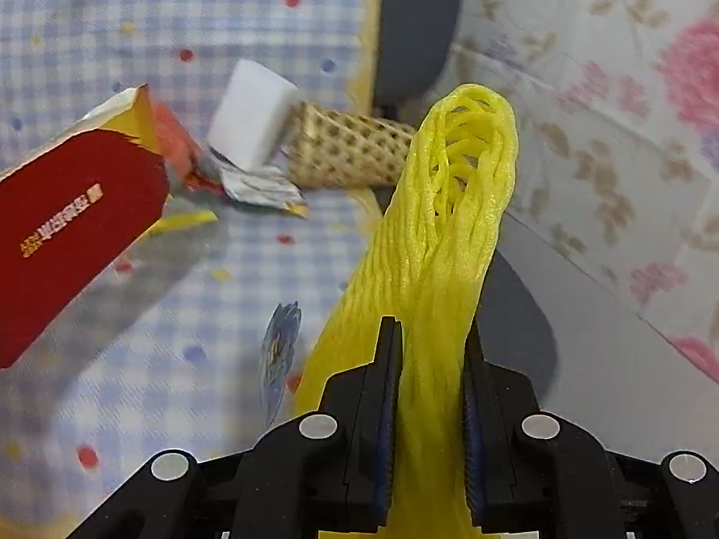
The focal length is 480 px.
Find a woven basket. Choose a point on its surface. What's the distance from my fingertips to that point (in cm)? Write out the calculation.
Where the fingertips would meet: at (429, 347), depth ≈ 12.9 cm
Woven basket: at (335, 149), depth ≈ 47.6 cm
Forward = object depth - fingertip depth = 47.6 - 12.9 = 34.7 cm
Right of the fingertips ≈ -9.1 cm
Down from the fingertips ≈ -10.2 cm
Straight-line distance = √(forward² + right² + down²) = √(34.7² + (-9.1)² + (-10.2)²) = 37.3 cm
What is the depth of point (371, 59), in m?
0.52
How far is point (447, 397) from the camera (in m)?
0.10
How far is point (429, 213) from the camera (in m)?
0.12
